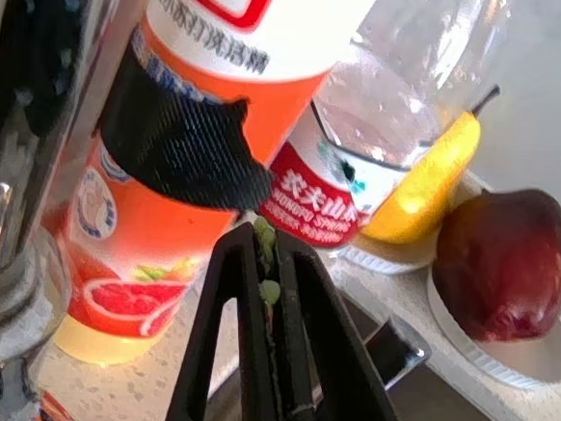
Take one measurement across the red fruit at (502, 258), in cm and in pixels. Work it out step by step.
Real span ≈ 8.5 cm
Endpoints: (498, 193), (509, 340)
Span in the image = √((509 − 498)² + (340 − 193)²) = 147 px
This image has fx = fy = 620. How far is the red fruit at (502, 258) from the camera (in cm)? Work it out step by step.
Distance = focal length × real span / span in the image = 620 × 8.5 / 147 = 35.9 cm
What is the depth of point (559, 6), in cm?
34.8
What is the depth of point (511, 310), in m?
0.34
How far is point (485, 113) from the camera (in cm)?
39.5
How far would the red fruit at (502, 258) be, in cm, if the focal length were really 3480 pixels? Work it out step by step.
Distance = focal length × real span / span in the image = 3480 × 8.5 / 147 = 201.2 cm
